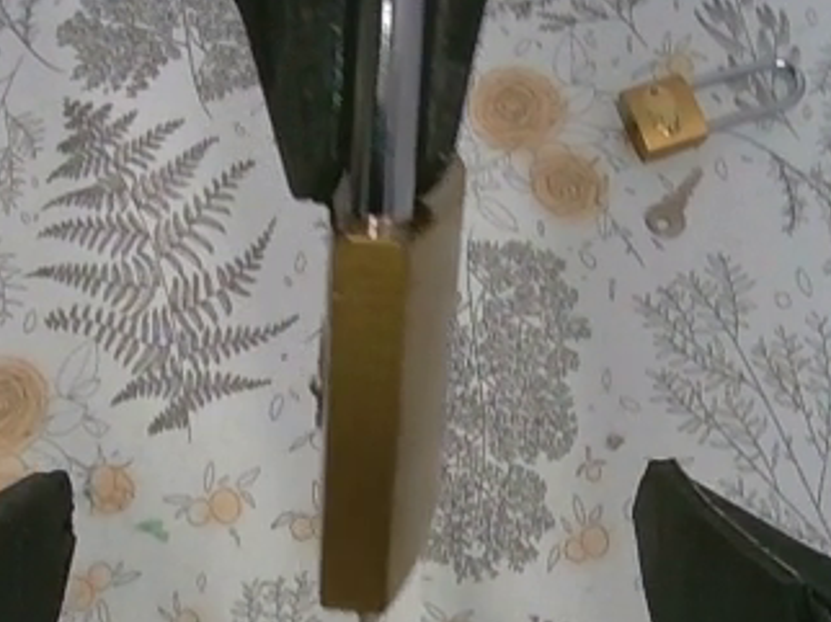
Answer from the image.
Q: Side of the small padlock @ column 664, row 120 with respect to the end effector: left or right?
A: right
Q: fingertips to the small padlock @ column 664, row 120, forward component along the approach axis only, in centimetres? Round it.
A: 25 cm
